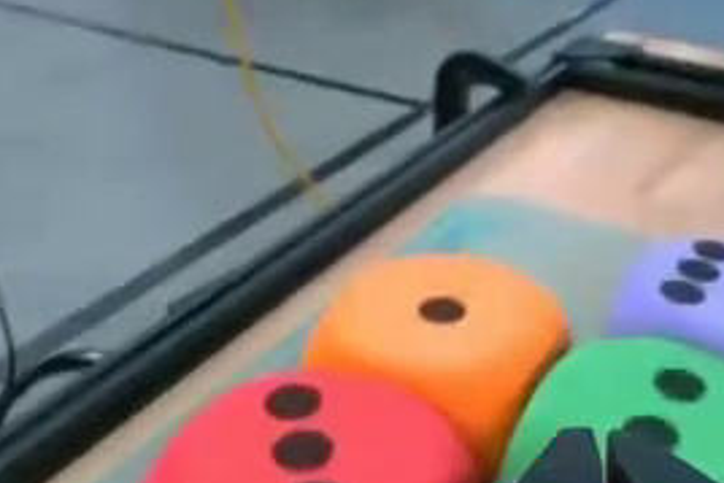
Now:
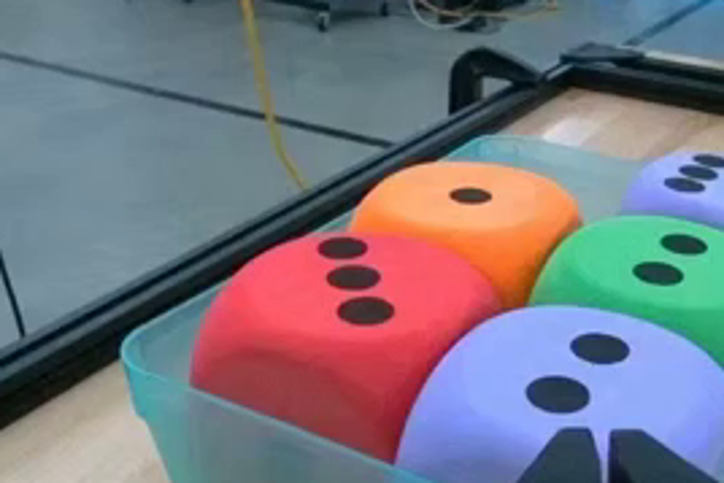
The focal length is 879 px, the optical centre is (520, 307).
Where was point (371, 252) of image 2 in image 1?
[326, 406]
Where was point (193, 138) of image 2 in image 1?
[181, 90]
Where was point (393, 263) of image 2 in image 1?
[350, 423]
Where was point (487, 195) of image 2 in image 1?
[461, 309]
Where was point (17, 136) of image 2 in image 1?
[0, 88]
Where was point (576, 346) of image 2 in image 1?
out of view
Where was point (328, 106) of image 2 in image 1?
[320, 54]
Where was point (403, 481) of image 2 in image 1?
out of view
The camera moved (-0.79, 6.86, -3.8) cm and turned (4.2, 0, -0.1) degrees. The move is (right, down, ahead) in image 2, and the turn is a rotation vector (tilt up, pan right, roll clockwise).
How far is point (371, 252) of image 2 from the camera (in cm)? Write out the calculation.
Match in image 1: (326, 406)
Lens distortion: small
With the camera's turn undone = (326, 406) rotated by (-4.2, 0, 0.1) degrees = (324, 472)
Parallax in y = 472 − 252 = 220 px
Pixels from centre = 472 − 307 = 165 px
Depth = (focal length × move down − pixels from centre × move ahead) / parallax = (879 × 6.86 − 165 × (-3.8)) / 220 = (6029.94 − (-627)) / 220 = 6656.94 / 220 = 30.3 cm
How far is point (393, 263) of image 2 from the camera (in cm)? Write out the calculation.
Match in image 1: (350, 423)
Lens distortion: small
With the camera's turn undone = (350, 423) rotated by (-4.2, 0, 0.1) degrees = (348, 489)
Parallax in y = 489 − 263 = 226 px
Pixels from centre = 489 − 307 = 182 px
Depth = (focal length × move down − pixels from centre × move ahead) / parallax = (879 × 6.86 − 182 × (-3.8)) / 226 = (6029.94 − (-691.6)) / 226 = 6721.54 / 226 = 29.7 cm
